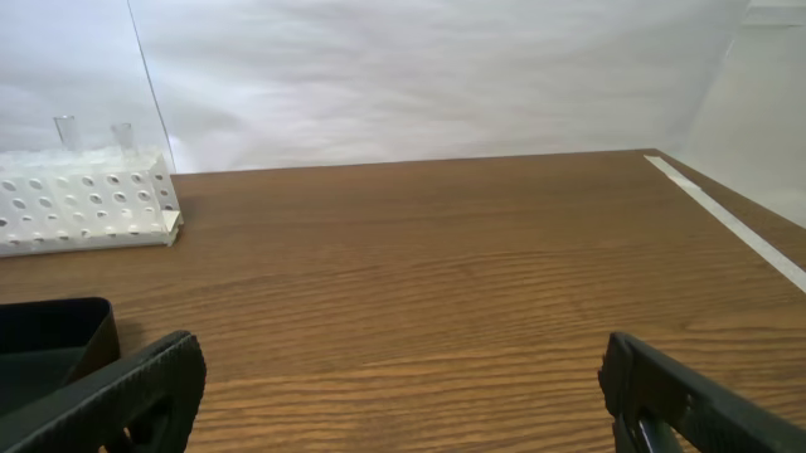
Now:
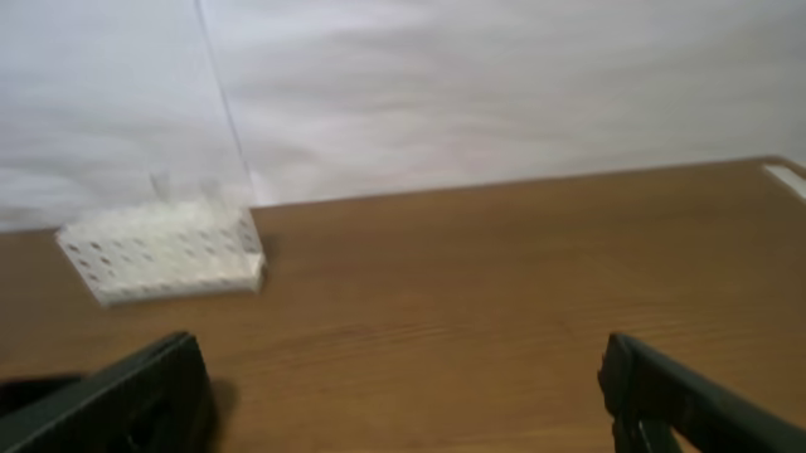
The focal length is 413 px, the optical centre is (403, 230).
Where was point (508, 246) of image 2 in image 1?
[425, 211]
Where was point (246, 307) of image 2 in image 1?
[158, 260]
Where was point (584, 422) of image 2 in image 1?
[482, 345]
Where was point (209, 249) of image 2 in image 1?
[119, 198]
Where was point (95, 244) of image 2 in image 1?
out of view
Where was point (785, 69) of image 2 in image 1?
[658, 75]
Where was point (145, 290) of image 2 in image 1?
[41, 242]
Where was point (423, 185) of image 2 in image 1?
[349, 160]
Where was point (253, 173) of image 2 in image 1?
[173, 138]
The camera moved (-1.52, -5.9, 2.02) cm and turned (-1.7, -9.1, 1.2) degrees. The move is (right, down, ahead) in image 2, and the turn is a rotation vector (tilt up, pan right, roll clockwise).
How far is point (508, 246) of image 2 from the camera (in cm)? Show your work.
Match in image 1: (425, 211)
Lens distortion: small
Without the rotation = (425, 211) rotated by (1.7, 9.1, -1.2) degrees = (491, 197)
Shift in y = 197 − 246 = -49 px
Pixels from centre = 197 − 230 = -33 px
Depth = (focal length × move down − pixels from centre × move ahead) / shift = (413 × (-5.9) − (-33) × 2.02) / (-49) = (-2436.7 − (-66.66)) / (-49) = -2370.04 / (-49) = 48.4 cm
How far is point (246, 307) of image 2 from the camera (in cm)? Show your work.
Match in image 1: (158, 260)
Lens distortion: small
Without the rotation = (158, 260) rotated by (1.7, 9.1, -1.2) degrees = (240, 250)
Shift in y = 250 − 307 = -57 px
Pixels from centre = 250 − 230 = 20 px
Depth = (focal length × move down − pixels from centre × move ahead) / shift = (413 × (-5.9) − 20 × 2.02) / (-57) = (-2436.7 − 40.4) / (-57) = -2477.1 / (-57) = 43.5 cm
